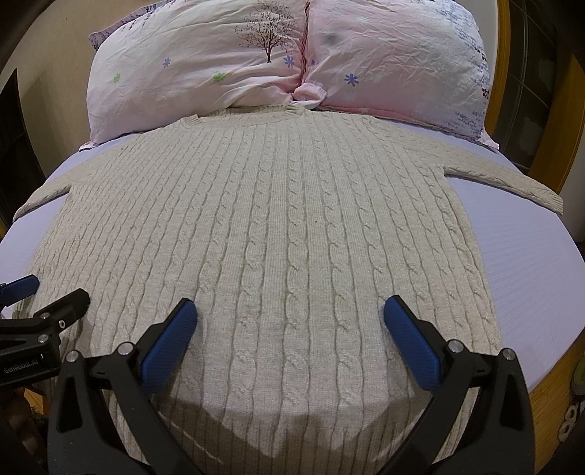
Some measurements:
Tell me how far it is between pixel 332,240 and pixel 107,228.
A) 11.5 cm
B) 39.0 cm
C) 6.3 cm
D) 21.2 cm
D
Are the camera and pixel 396,392 separated by more than 4.9 cm?
A) No
B) Yes
B
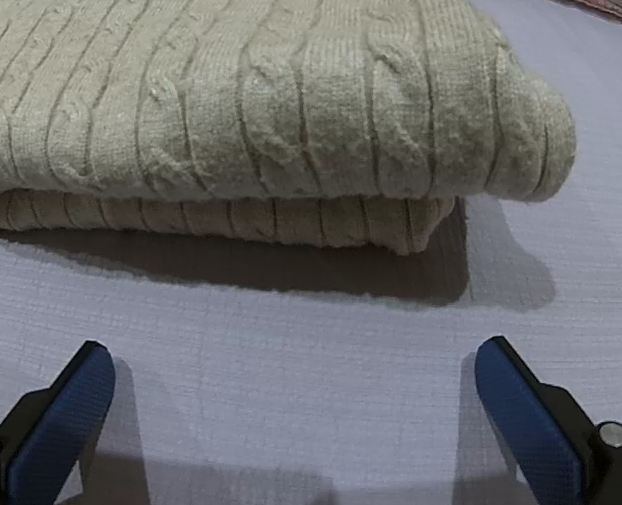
Tell me how far it is between pixel 110,360 and pixel 161,161.
A) 10.2 cm
B) 5.5 cm
B
Are the camera and pixel 340,263 separated by more than 30 cm?
A) No
B) Yes
A
